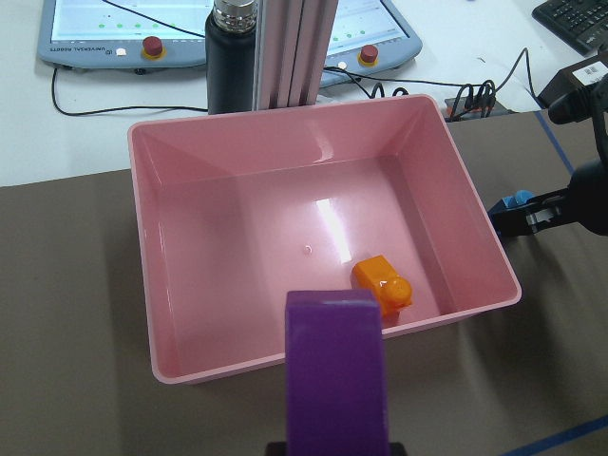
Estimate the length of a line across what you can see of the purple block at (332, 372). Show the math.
Actual span ≈ 3.0 cm
Endpoints: (287, 373), (384, 372)
Span in the image = √((384 − 287)² + (373 − 372)²) = 97 px
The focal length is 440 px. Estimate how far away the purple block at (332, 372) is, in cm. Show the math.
Depth = focal length × actual span / span in the image = 440 × 3.0 / 97 = 13.6 cm
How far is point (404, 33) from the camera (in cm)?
81.0
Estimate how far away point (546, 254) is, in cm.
54.5
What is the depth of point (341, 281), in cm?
48.7
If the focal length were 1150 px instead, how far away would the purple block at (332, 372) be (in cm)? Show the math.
Depth = focal length × actual span / span in the image = 1150 × 3.0 / 97 = 35.6 cm
